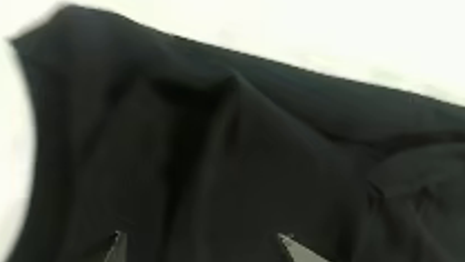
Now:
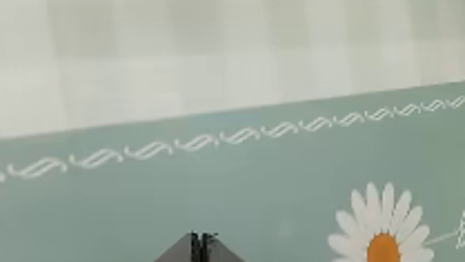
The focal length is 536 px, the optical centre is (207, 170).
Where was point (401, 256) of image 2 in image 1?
out of view
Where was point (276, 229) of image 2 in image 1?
out of view
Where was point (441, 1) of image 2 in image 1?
out of view
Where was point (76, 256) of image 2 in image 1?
out of view
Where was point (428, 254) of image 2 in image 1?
out of view
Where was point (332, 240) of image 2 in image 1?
out of view
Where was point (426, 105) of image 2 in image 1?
out of view
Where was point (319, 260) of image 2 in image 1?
out of view
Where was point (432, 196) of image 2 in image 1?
out of view
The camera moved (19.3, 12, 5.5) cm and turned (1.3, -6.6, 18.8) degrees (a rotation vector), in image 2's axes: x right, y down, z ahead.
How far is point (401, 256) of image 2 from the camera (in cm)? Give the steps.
Same point in image 1: out of view, so can't triangulate
Depth ≈ 44.2 cm
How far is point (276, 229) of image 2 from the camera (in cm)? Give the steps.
Same point in image 1: out of view, so can't triangulate
Depth ≈ 38.4 cm
